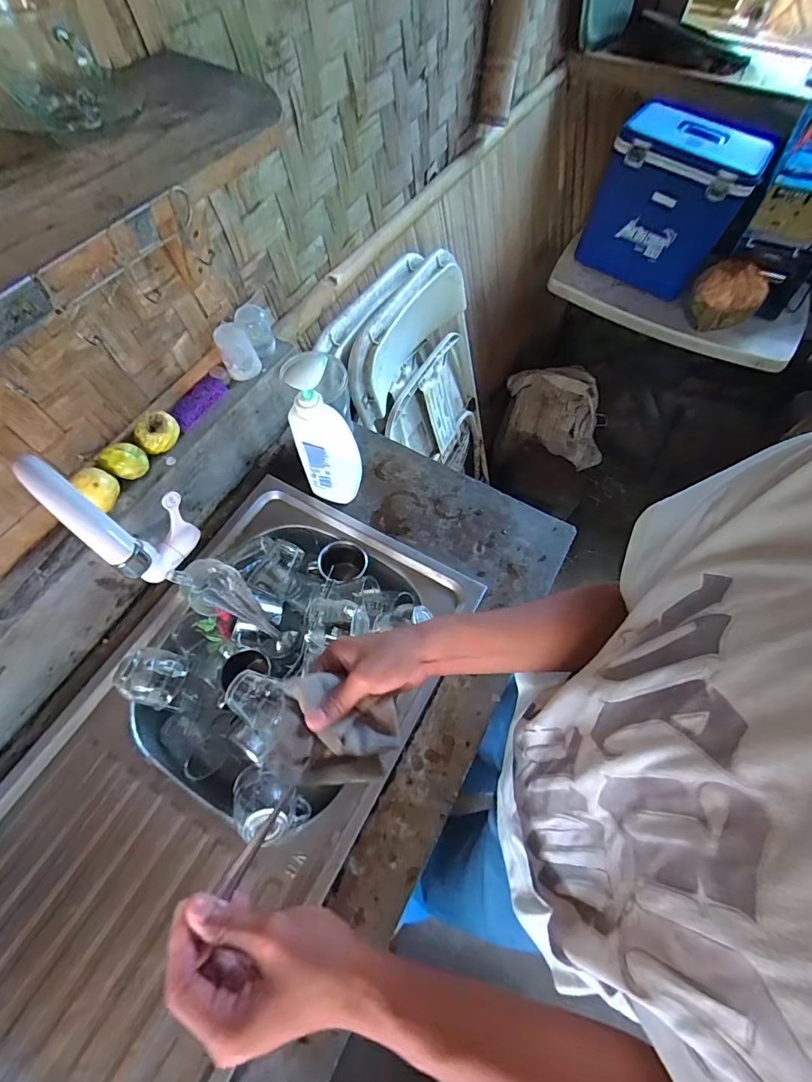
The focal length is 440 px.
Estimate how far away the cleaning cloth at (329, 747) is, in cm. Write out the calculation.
Edges: (273, 737), (398, 737)
True size ≈ 11.1 cm
Size in the image = 398 - 273 = 125 px
Distance = focal length × true size / size in the image = 440 × 11.1 / 125 = 39.1 cm
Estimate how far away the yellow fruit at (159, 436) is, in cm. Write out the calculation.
Edges: (141, 448), (173, 416)
True size ≈ 6.1 cm
Size in the image = √((173 - 141)² + (448 - 416)²) = 45 px
Distance = focal length × true size / size in the image = 440 × 6.1 / 45 = 59.6 cm
